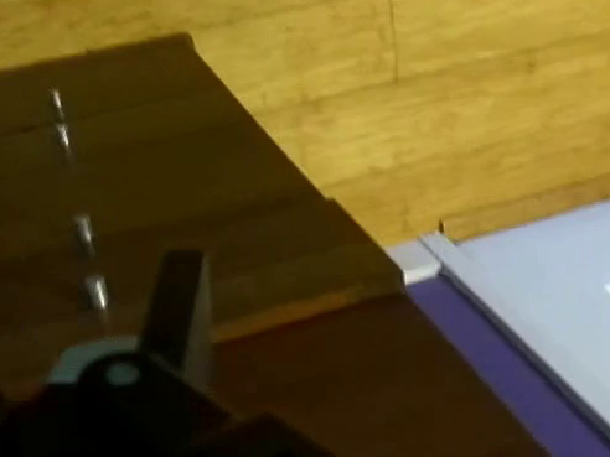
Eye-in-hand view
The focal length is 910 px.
Query: Can you tell if pixel (427, 76) is more than 200 centimeters away from the camera? Yes or no?
Result: no
Query: Need depth of pixel (495, 289) from the camera. I need it in cm.
Result: 116.7 centimeters or so.
Query: Is it the case that pixel (174, 177) is closer to the camera than pixel (414, 63)? Yes or no?
Result: yes
